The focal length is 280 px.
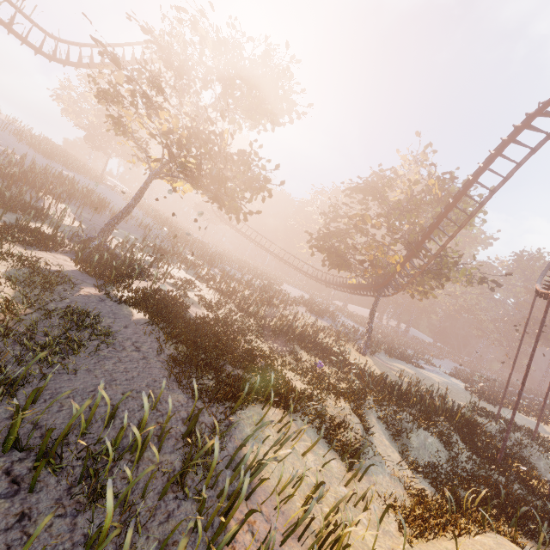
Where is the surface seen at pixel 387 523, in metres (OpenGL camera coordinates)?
(3.25, -7.22, -7.98)

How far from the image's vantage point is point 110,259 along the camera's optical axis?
14789 mm

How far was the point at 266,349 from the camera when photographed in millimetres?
15008

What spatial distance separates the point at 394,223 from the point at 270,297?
1302 centimetres

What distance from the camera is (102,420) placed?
18.0 feet

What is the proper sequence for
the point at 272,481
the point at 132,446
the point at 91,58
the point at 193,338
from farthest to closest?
the point at 91,58 → the point at 193,338 → the point at 272,481 → the point at 132,446

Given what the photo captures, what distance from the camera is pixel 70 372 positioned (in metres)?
6.34

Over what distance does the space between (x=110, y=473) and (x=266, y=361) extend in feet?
30.9

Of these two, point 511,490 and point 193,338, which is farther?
point 511,490

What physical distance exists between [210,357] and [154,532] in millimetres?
5856

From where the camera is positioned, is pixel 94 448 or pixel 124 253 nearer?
pixel 94 448

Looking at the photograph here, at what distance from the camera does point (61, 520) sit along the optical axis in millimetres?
3646

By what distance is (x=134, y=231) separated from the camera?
24.7m

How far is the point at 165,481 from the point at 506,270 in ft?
312

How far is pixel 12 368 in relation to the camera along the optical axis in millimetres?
5668

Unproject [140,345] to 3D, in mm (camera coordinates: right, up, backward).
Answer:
(-4405, -2294, -9008)

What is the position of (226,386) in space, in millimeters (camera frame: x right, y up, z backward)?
(-1590, -3645, -9008)

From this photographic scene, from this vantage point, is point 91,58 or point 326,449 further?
point 91,58

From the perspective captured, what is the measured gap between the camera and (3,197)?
49.3 feet

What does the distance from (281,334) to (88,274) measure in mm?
11946

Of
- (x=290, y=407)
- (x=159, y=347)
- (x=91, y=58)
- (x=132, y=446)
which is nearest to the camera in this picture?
(x=132, y=446)

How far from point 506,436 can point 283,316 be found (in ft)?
49.9

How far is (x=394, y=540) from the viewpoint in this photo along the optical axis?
24.6 ft
